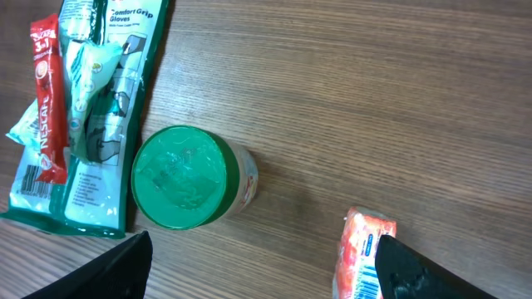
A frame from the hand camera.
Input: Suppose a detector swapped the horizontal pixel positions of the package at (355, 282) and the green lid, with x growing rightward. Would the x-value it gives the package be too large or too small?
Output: too small
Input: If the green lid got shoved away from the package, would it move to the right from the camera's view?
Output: no
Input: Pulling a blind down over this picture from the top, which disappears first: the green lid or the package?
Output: the green lid
